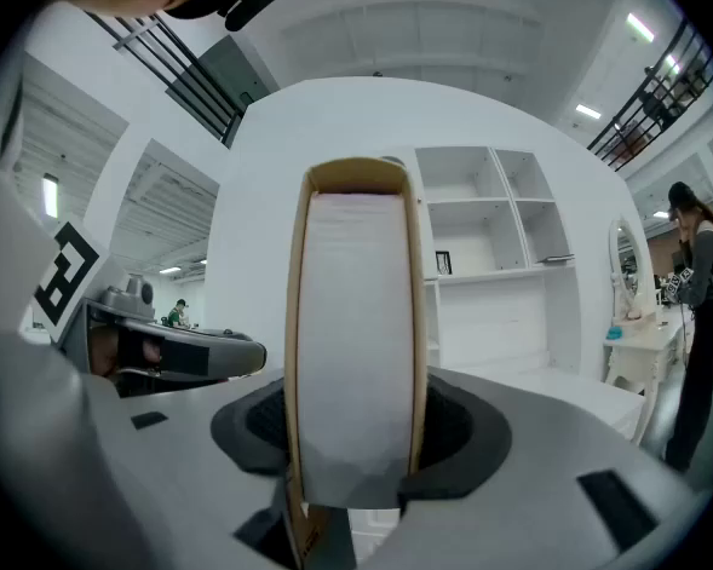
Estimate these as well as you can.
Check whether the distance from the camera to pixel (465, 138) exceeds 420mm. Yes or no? Yes.
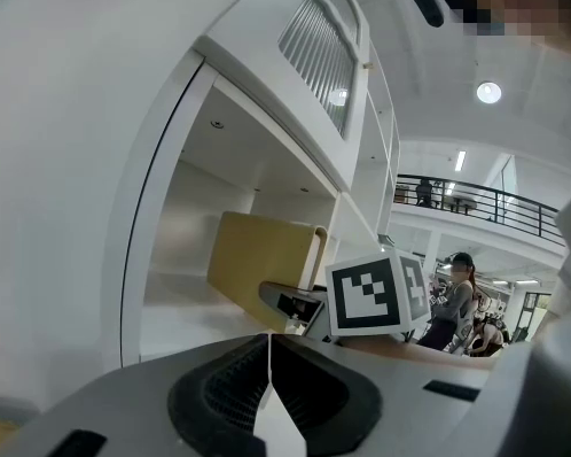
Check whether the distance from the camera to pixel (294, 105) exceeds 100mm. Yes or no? Yes.
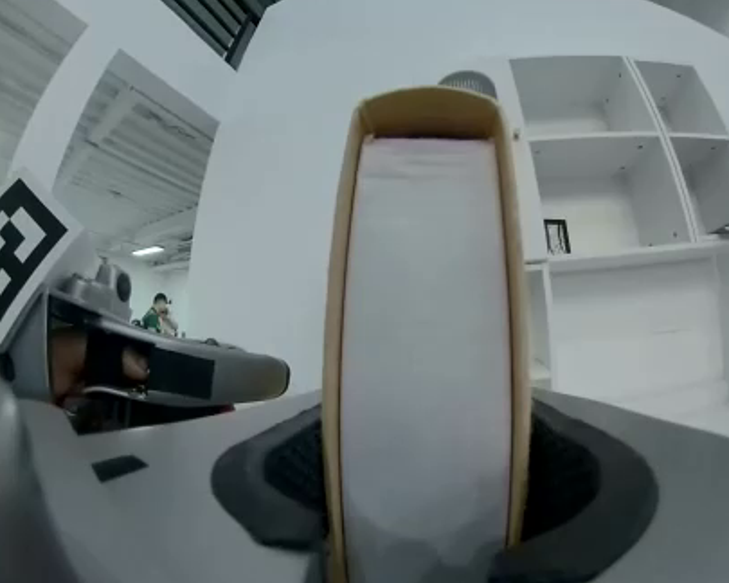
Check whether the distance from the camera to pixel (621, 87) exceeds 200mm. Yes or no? Yes.
